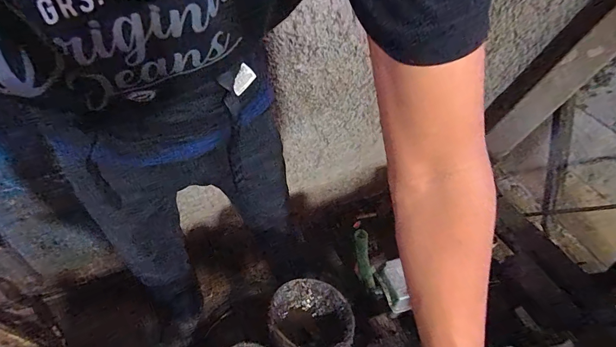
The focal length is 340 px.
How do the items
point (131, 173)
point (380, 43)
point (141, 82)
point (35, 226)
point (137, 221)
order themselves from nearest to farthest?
point (380, 43), point (141, 82), point (131, 173), point (137, 221), point (35, 226)

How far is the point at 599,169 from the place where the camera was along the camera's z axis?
137.3cm

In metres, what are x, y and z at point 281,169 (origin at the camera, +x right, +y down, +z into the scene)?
(-0.061, -0.008, 0.751)

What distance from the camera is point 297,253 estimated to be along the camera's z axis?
4.427 feet

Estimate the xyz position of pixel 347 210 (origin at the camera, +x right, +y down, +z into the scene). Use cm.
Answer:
(15.8, 16.1, 146.8)

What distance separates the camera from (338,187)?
4.660ft

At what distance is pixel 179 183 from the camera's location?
610 mm

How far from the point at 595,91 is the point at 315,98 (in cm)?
108.2

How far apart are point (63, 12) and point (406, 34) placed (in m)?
0.218

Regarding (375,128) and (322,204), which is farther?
(322,204)

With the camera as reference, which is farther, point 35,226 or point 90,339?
point 90,339

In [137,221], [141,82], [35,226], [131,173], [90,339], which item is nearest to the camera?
[141,82]

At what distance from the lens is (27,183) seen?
2.496 ft

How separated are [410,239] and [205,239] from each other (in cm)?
107.3

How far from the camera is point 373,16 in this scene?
0.247 meters

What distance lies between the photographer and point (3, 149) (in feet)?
2.204

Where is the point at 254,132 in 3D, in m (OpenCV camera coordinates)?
(-0.101, -0.074, 0.632)

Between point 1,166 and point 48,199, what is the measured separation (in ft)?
0.498

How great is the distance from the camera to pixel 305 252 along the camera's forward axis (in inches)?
53.60

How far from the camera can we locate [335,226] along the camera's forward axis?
4.734 feet

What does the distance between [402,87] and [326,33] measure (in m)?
0.686

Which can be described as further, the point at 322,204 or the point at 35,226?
the point at 322,204

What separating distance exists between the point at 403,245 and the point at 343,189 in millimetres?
1113
